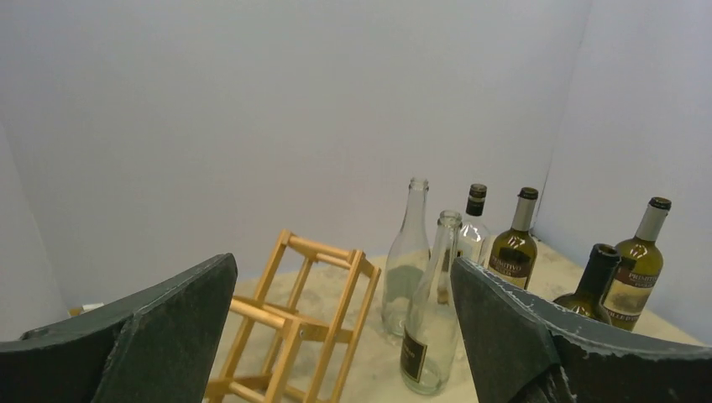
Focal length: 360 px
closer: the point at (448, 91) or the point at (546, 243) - the point at (448, 91)
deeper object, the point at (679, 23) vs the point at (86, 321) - the point at (679, 23)
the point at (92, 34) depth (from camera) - 566 mm
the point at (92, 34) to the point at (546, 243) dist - 1176 mm
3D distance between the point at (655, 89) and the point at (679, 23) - 126 mm
